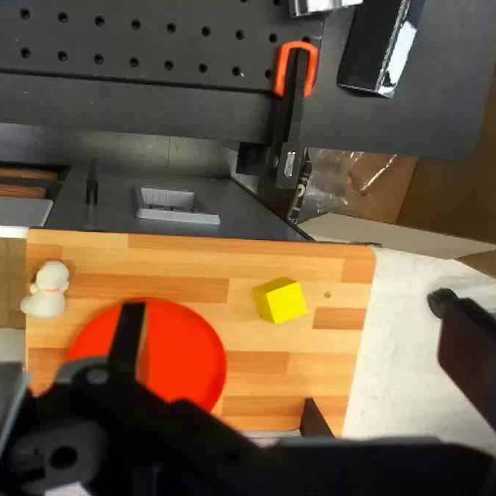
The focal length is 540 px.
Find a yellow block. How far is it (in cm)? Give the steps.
Pixel: (279, 295)
Opposite edges: (257, 308), (302, 293)
Span in the image = √((302 − 257)² + (308 − 293)²) = 47 px
Real span ≈ 5.2 cm
Depth = focal length × real span / span in the image = 540 × 5.2 / 47 = 59.7 cm
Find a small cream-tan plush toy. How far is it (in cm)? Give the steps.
Pixel: (43, 305)
Opposite edges: (41, 317), (50, 260)
Span in the image = √((50 − 41)² + (317 − 260)²) = 58 px
Real span ≈ 5.7 cm
Depth = focal length × real span / span in the image = 540 × 5.7 / 58 = 53.1 cm
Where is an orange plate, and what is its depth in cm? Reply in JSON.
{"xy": [180, 365], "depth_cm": 61.7}
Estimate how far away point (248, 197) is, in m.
0.894
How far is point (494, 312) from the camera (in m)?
1.347
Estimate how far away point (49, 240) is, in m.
0.568
